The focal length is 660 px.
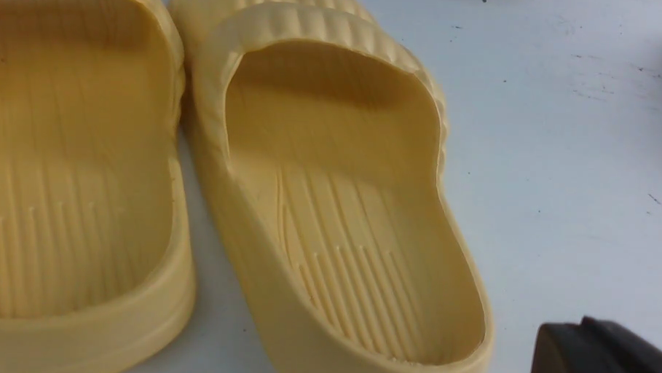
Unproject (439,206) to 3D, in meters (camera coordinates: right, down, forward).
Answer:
(0.043, 0.008, 0.259)

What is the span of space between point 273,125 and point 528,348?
0.444 feet

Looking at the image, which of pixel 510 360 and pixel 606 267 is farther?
pixel 606 267

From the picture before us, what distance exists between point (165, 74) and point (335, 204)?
83mm

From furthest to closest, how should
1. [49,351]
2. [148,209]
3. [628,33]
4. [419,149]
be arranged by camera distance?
[628,33]
[419,149]
[148,209]
[49,351]

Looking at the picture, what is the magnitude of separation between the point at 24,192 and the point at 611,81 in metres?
0.345

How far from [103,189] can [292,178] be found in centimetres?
7.2

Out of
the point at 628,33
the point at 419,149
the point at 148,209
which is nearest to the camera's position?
the point at 148,209

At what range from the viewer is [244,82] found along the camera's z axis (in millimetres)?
285

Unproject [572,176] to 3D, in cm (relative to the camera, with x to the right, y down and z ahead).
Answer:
(12.2, -0.5, 33.6)

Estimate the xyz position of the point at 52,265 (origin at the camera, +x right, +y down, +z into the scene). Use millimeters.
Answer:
(-87, 25, 205)

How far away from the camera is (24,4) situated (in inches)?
10.50

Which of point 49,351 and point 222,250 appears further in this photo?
point 222,250

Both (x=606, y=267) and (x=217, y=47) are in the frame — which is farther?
(x=606, y=267)

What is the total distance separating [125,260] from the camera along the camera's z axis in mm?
213

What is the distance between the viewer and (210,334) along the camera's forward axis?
8.70 inches

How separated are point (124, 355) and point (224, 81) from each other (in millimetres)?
102

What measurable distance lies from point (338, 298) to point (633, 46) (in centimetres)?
33.4

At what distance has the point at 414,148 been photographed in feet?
0.899

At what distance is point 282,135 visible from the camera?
27.5 cm

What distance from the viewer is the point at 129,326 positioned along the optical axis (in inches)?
7.13

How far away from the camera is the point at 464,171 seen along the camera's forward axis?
317 millimetres

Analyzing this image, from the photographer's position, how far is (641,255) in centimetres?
30.7
